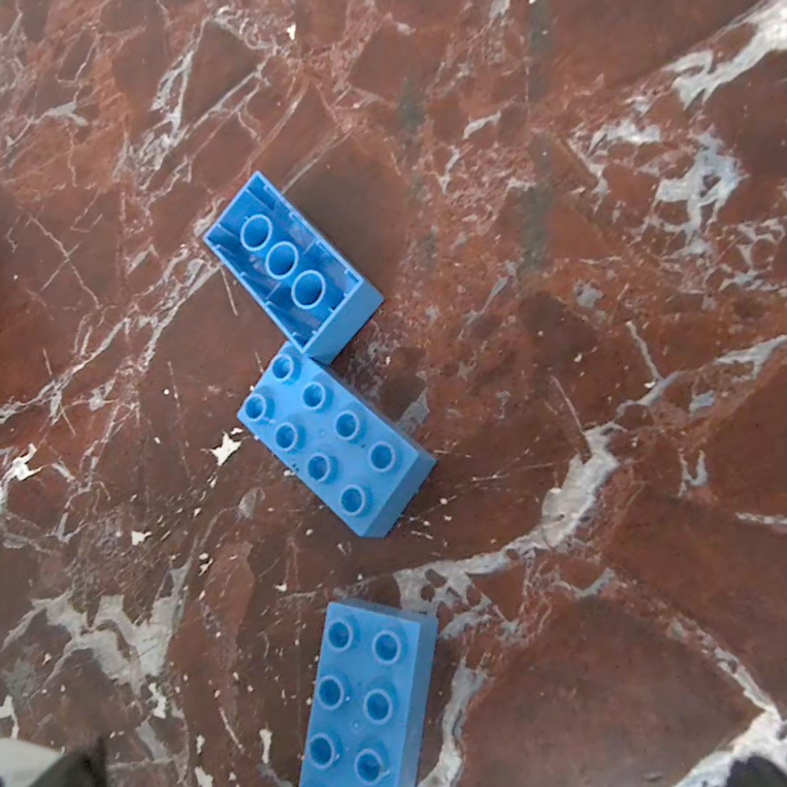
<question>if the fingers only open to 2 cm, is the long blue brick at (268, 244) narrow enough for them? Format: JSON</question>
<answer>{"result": false}</answer>
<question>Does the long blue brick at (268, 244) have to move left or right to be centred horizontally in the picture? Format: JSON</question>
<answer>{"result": "right"}</answer>
